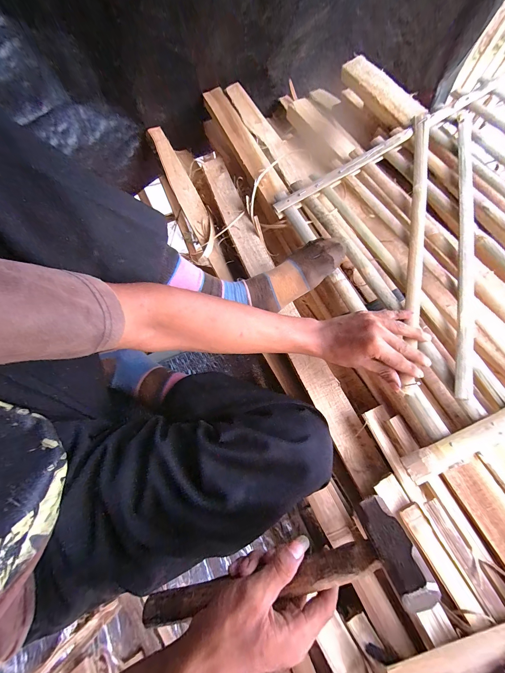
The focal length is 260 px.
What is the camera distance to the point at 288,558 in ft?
0.76

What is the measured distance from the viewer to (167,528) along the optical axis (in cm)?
29.3

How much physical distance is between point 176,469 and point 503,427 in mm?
397

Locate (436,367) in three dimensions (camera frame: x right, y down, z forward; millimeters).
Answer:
(245, 42, 341)

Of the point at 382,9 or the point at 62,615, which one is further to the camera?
the point at 382,9

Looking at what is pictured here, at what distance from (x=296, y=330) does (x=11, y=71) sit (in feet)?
1.97

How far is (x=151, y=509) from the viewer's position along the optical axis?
0.30m

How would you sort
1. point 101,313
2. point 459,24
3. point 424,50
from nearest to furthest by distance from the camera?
1. point 101,313
2. point 459,24
3. point 424,50

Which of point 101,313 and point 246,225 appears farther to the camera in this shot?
point 246,225

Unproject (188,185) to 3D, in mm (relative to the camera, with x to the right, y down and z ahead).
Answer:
(-143, -339, 574)

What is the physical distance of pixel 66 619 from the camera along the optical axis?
324 mm

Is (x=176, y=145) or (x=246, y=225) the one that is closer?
(x=246, y=225)

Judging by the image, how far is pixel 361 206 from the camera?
1.581ft

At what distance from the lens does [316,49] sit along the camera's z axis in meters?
0.62

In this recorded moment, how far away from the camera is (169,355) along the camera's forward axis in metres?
0.54

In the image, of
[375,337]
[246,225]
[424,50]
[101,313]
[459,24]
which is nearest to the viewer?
[101,313]

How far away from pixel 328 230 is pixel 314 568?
17.78 inches

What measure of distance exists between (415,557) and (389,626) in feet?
0.52

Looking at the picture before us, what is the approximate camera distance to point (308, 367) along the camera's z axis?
1.345 feet

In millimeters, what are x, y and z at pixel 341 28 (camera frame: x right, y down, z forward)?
(207, -721, 598)

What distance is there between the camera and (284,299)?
0.39 m

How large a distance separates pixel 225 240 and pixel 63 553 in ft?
1.71

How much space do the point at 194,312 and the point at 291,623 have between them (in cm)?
28.3
